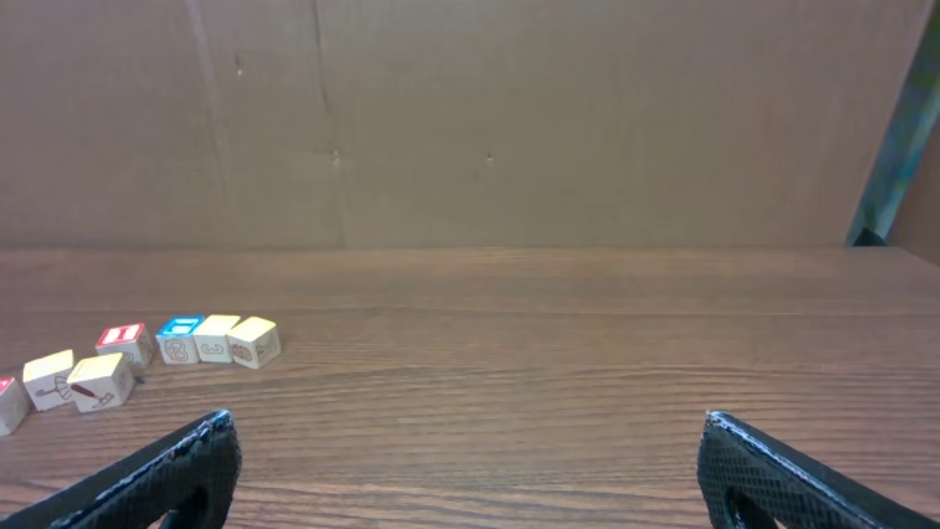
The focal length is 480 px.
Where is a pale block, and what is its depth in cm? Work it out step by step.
Pixel: (99, 379)
Opposite edges: (96, 358), (106, 408)
Apparent size = √((106 - 96)² + (408 - 358)²) = 51 px
Actual size ≈ 4.0 cm
Distance from the camera = focal length × actual size / apparent size = 480 × 4.0 / 51 = 37.6 cm
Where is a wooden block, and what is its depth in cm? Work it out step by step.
Pixel: (47, 372)
Opposite edges: (45, 358), (60, 404)
Apparent size = √((60 - 45)² + (404 - 358)²) = 48 px
Actual size ≈ 3.8 cm
Distance from the camera = focal length × actual size / apparent size = 480 × 3.8 / 48 = 38.0 cm
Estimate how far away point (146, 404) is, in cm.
36.8
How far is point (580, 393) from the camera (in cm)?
37.3
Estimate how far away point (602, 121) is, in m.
0.554
